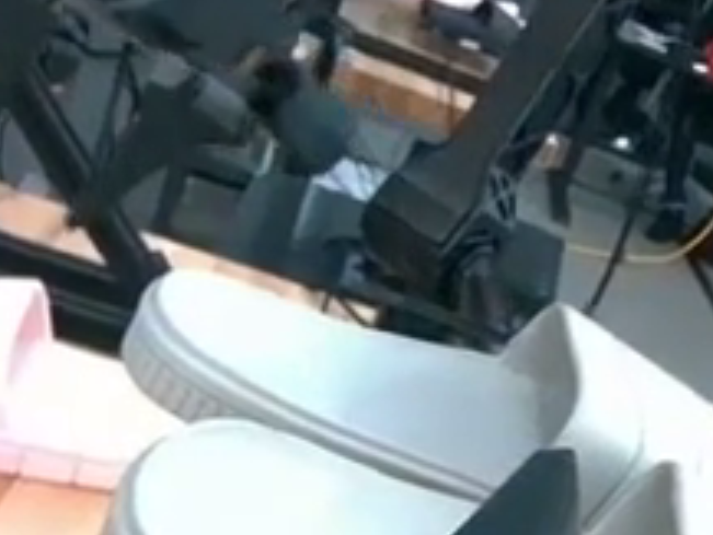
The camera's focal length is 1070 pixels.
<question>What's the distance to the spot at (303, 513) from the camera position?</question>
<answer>11 in</answer>
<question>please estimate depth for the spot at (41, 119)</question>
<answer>25 in</answer>
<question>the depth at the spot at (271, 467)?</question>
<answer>12 in</answer>
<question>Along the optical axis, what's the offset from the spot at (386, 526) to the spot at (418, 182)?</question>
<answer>14 in</answer>
